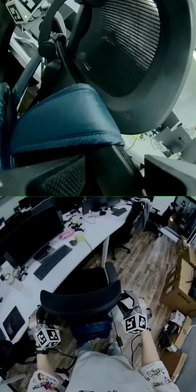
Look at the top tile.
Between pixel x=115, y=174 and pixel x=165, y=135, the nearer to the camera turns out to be pixel x=115, y=174.
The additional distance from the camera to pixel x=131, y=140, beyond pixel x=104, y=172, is 65.1 centimetres.
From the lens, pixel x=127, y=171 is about 7.4 centimetres away.
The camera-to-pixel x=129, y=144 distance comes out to 66.8 centimetres.
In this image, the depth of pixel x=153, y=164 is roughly 6.2 centimetres.
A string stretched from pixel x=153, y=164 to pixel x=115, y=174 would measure 3.5 centimetres.
